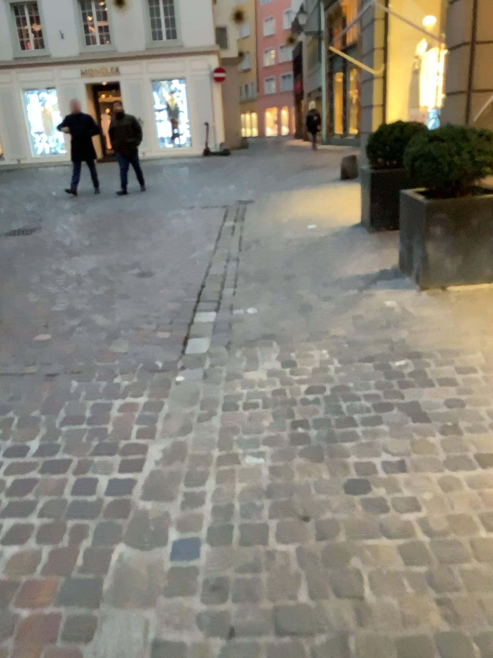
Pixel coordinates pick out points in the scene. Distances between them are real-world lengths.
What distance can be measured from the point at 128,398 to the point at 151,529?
0.92 m

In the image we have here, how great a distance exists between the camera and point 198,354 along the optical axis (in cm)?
304

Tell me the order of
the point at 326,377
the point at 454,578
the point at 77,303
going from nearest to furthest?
the point at 454,578 → the point at 326,377 → the point at 77,303

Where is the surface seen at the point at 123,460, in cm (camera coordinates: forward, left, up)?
(212, 48, -54)

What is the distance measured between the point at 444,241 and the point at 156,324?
6.57ft

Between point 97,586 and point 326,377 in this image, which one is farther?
point 326,377

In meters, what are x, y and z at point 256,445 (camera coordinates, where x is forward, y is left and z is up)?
(2.16, -0.05, -0.49)

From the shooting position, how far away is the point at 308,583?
1505 mm

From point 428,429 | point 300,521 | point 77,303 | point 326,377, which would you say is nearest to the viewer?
point 300,521

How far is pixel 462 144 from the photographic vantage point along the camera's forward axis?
11.6ft

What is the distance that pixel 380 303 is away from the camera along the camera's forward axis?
3.58 metres

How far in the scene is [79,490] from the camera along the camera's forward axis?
1.94m

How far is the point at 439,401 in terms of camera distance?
7.68 feet

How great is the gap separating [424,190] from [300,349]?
1601 millimetres

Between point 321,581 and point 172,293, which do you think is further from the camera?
point 172,293

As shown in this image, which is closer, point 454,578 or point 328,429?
point 454,578

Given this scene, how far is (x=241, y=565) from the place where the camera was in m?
1.58

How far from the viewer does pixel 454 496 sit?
1.78 meters

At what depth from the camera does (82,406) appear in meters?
2.52

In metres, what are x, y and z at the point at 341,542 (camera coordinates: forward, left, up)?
(1.63, -0.29, -0.66)

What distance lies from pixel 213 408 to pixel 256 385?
278 millimetres

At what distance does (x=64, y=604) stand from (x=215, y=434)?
913 millimetres

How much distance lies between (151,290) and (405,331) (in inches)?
78.1
